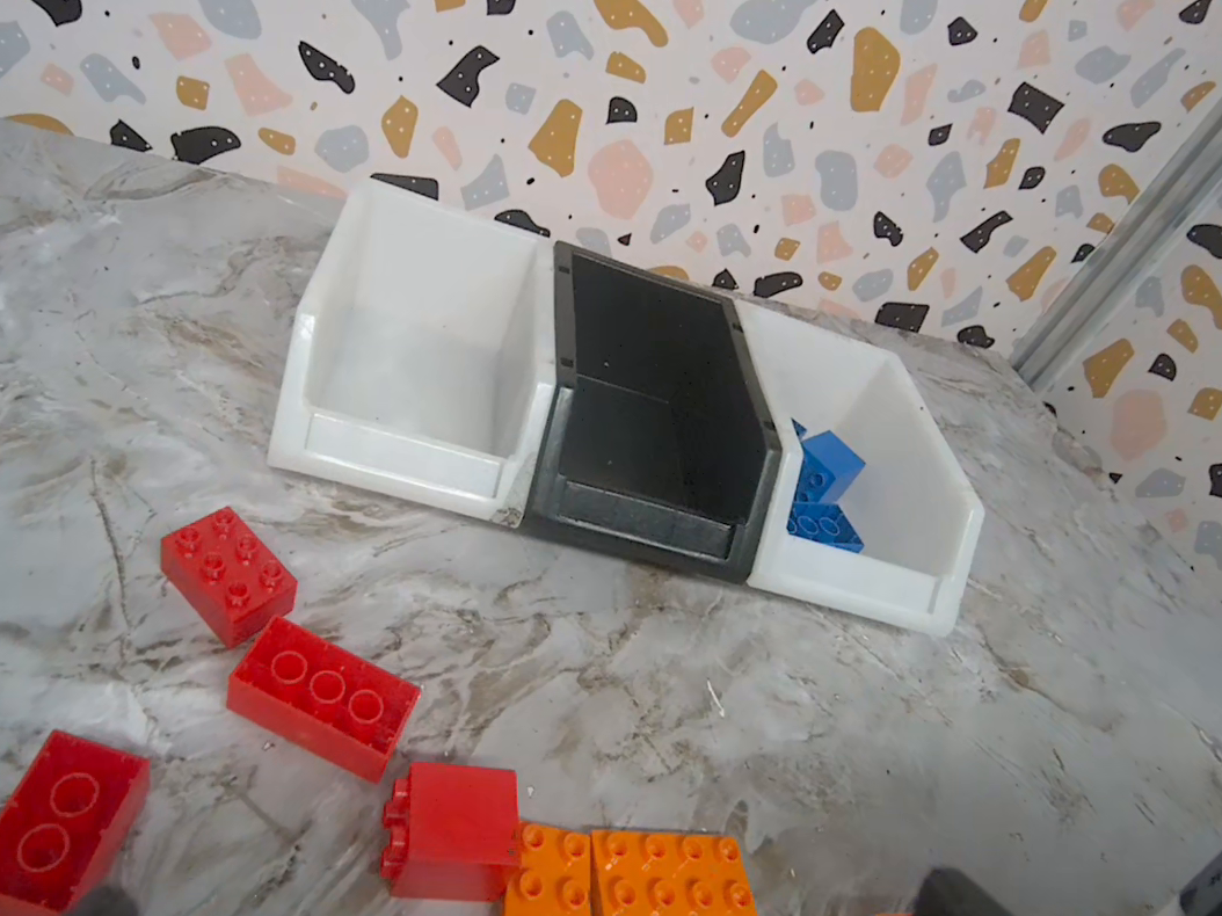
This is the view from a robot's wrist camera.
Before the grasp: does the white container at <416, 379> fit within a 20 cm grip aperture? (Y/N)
Y

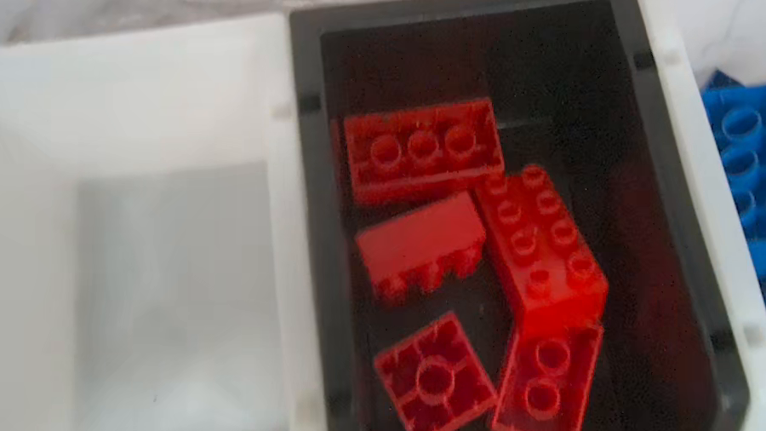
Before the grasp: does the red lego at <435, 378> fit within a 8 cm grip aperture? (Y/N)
Y

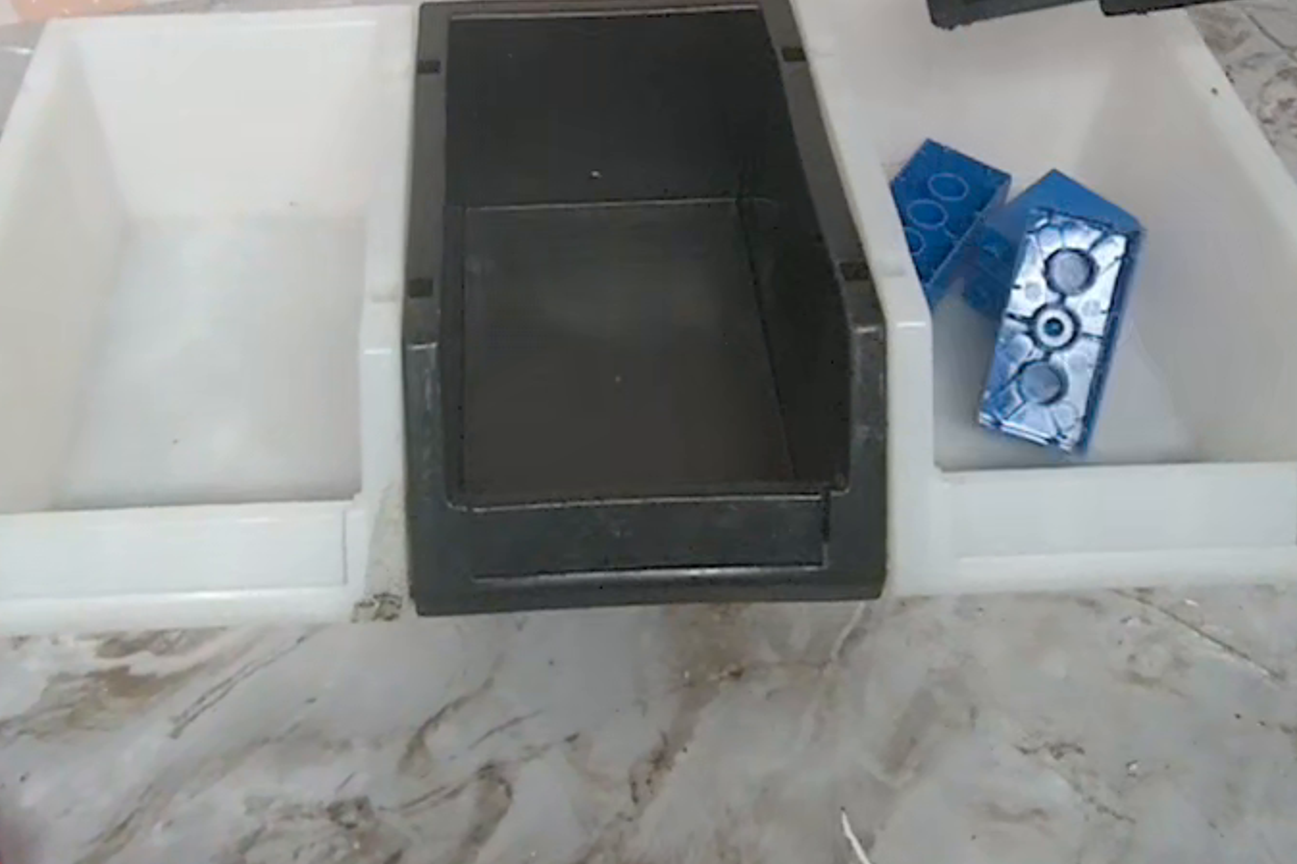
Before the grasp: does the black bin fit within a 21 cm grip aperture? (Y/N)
Y

